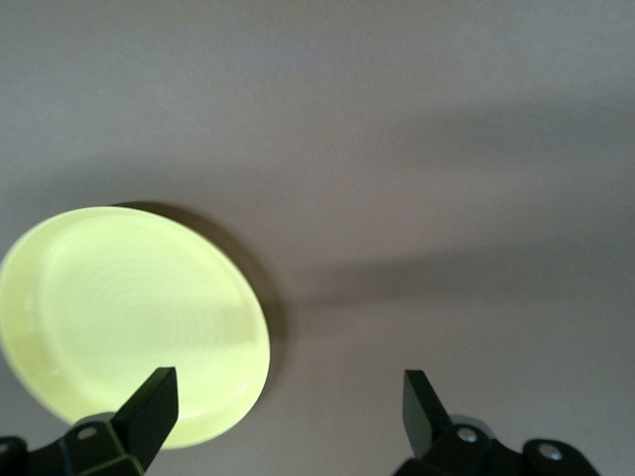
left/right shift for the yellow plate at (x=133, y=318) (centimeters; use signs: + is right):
-11.8
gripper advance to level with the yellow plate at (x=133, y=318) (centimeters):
10.2
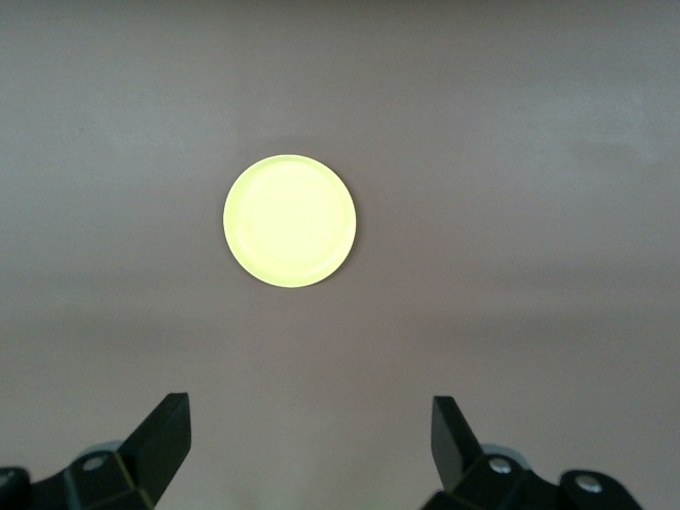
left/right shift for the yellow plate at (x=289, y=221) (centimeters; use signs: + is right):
-6.1
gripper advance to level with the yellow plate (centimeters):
43.4
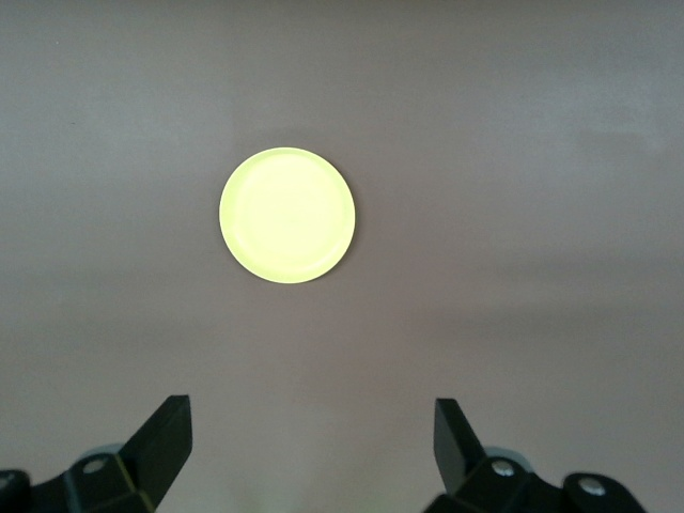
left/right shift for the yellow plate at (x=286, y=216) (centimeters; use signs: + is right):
-6.6
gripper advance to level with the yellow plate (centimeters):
42.4
